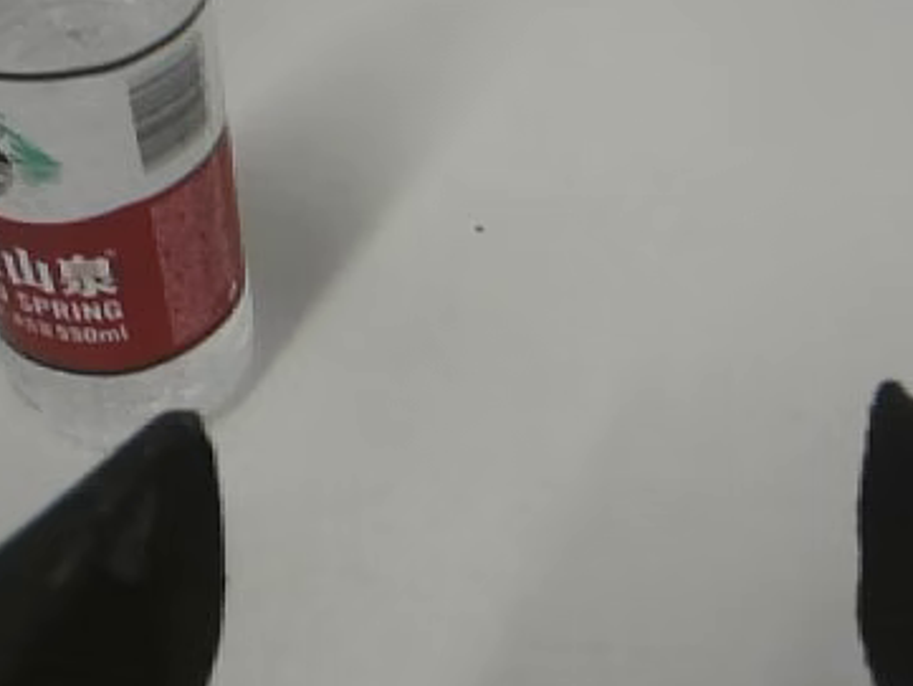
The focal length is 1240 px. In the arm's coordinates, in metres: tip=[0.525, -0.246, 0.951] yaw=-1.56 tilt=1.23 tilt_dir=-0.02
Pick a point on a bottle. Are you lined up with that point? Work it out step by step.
Bottle: pixel (69, 115)
Where the gripper would land if it went straight down: below the image
Error right in the image ≈ -0.086 m
Error up in the image ≈ 0.126 m
Image right, in the arm's axes = (cos(yaw), sin(yaw)) = (cos(-1.56), sin(-1.56)) = (0.011, -1.000)
Image up, in the arm's axes = (-sin(yaw), cos(yaw)) = (1.000, 0.011)
Move = error right · image right + error up · image up = -0.086 · (0.011, -1.000) + 0.126 · (1.000, 0.011) = (0.125, 0.087) m
New position = tip + move = (0.525, -0.246) + (0.125, 0.087) = (0.650, -0.159) m
Length of the move = √(0.125² + 0.087²) = 0.152 m
Lined up (within 0.02 m)? 0.152 ≥ 0.02, so no
